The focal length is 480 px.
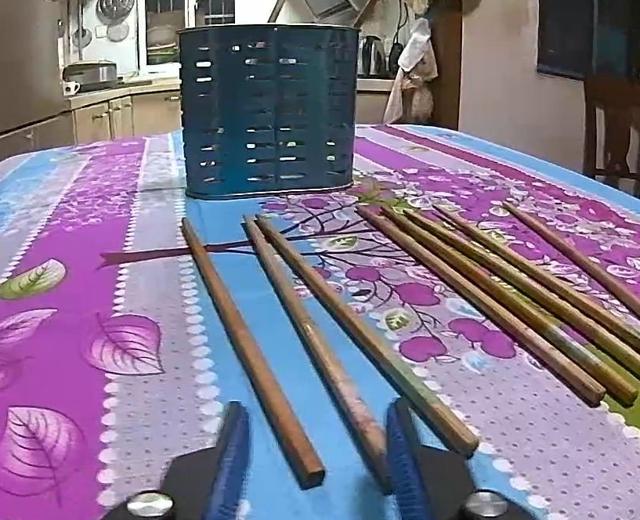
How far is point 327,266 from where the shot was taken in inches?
10.38

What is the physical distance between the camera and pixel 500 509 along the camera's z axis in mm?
70

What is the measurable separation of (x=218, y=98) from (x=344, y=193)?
0.131 metres

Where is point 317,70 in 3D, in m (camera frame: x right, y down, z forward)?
(-0.002, -0.151, 0.365)

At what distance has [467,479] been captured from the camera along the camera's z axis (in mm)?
84

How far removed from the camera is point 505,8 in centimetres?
152.1

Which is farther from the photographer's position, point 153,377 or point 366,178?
point 366,178

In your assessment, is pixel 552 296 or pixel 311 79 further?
pixel 311 79

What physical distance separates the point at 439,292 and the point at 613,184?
2055mm

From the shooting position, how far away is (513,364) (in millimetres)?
180

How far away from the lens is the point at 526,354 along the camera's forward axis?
186 mm

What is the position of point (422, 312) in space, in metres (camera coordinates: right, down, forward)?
(0.047, 0.024, 0.219)

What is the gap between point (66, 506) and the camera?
0.110 m

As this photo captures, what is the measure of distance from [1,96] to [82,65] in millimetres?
2120

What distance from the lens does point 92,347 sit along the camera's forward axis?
0.187 m

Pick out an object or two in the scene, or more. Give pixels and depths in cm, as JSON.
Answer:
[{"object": "blue perforated holder", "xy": [269, 113], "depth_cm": 36.9}, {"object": "wooden chair", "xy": [617, 120], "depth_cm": 176.1}, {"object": "flowered tablecloth", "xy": [2, 301], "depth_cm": 22.0}]

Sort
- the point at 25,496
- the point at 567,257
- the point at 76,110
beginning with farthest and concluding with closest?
the point at 76,110
the point at 567,257
the point at 25,496

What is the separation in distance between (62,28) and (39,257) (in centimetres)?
332.4
